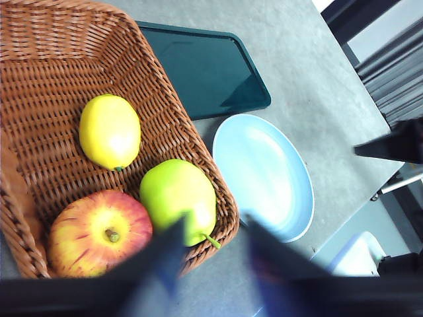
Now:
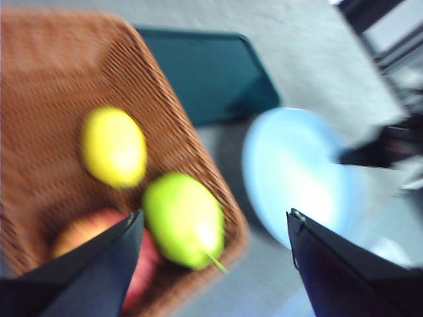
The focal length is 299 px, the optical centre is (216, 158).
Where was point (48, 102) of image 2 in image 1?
[47, 89]
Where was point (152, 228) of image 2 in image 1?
[149, 208]
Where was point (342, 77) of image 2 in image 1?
[328, 80]
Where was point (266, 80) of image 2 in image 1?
[257, 80]
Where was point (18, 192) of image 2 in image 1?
[19, 172]
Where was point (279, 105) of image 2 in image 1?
[270, 103]
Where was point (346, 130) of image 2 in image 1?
[331, 130]
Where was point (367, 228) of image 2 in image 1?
[352, 222]
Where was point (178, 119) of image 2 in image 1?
[176, 108]
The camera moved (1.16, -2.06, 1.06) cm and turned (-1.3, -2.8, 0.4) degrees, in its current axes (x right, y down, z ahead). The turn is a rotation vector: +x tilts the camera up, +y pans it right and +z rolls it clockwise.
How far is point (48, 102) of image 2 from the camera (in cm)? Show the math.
Match in image 1: (47, 89)
Lens distortion: small
With the camera's turn undone = (47, 89) rotated by (1.3, 2.8, -0.4) degrees = (64, 85)
Shift in y = 85 - 102 = -17 px
Pixels from centre = 85 - 158 = -73 px
Depth = (focal length · move down - pixels from centre · move ahead) / shift = (299 · (-2.06) - (-73) · 1.06) / (-17) = (-615.94 - (-77.38)) / (-17) = -538.56 / (-17) = 31.7 cm
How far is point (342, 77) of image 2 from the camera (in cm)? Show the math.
Match in image 1: (328, 80)
Lens distortion: small
With the camera's turn undone = (328, 80) rotated by (1.3, 2.8, -0.4) degrees = (345, 70)
Shift in y = 70 - 77 = -7 px, too small to triangulate
Depth ≈ 76.0 cm
